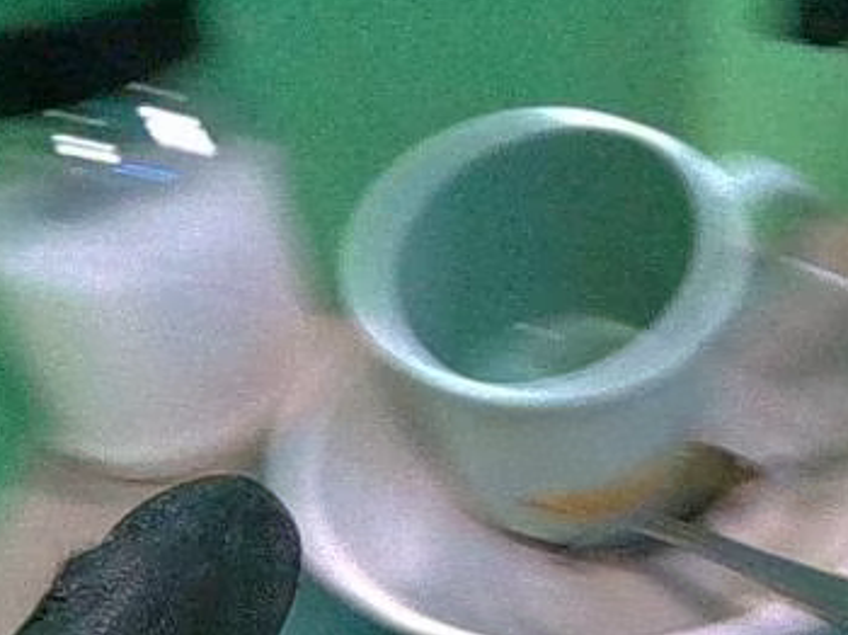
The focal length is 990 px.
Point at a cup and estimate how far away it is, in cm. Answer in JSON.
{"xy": [575, 306], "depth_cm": 25.9}
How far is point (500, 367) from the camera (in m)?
0.26
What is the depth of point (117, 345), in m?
0.32
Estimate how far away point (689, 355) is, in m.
0.20
